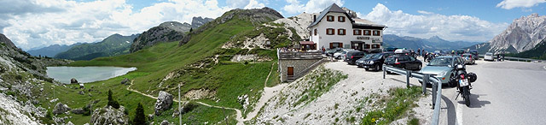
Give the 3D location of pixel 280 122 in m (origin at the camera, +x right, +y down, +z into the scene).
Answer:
(0.54, 4.42, 20.28)

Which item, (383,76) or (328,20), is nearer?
(383,76)

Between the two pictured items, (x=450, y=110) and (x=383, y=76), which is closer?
(x=450, y=110)

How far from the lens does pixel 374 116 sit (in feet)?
42.7

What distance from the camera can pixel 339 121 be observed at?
15.1m

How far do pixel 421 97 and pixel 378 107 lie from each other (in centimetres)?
206

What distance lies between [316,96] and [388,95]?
31.9 feet

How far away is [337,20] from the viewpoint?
64.1 metres

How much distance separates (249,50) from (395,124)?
220ft

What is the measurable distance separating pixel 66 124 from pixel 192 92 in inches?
803

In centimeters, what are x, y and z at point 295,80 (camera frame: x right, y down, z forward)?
(314, 255, 3788)

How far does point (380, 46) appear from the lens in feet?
234

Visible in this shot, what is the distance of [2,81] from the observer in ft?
170

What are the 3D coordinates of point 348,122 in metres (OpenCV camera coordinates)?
(3.96, 3.16, 14.29)

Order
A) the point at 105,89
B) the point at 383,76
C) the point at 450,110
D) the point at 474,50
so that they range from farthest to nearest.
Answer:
the point at 105,89 → the point at 474,50 → the point at 383,76 → the point at 450,110

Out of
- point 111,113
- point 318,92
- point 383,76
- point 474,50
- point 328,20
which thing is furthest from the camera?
point 328,20

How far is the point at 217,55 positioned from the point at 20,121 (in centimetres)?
4947

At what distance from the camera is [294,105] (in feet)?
83.5

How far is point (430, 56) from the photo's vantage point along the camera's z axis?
46.0 metres

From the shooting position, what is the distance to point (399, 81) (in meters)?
17.6

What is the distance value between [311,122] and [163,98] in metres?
36.3

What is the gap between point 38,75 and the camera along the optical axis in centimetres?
7875

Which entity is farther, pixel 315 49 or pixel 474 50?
pixel 315 49
